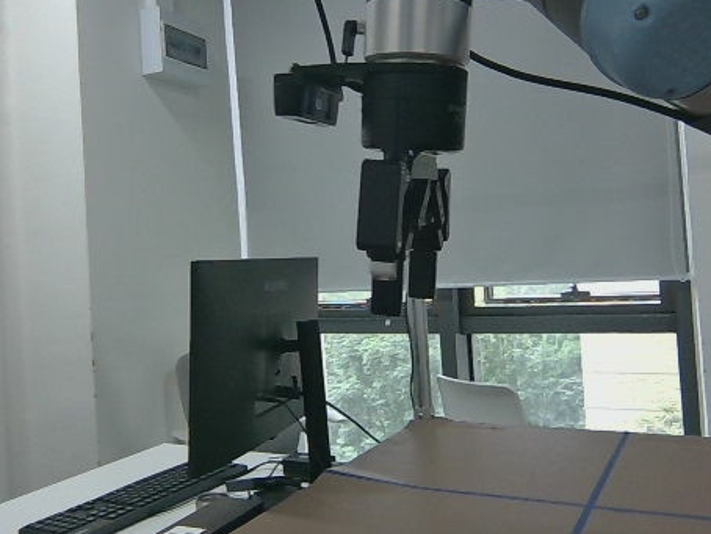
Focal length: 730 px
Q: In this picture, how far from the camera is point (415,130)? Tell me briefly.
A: The distance between the lens and point (415,130) is 47 cm.
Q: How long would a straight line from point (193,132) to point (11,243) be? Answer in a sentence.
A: The direct distance between point (193,132) and point (11,243) works out to 78 cm.
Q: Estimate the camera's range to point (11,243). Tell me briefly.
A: Judging by eye, point (11,243) is 240 cm from the camera.
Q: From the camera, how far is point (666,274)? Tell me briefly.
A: From the lens, point (666,274) is about 243 cm away.
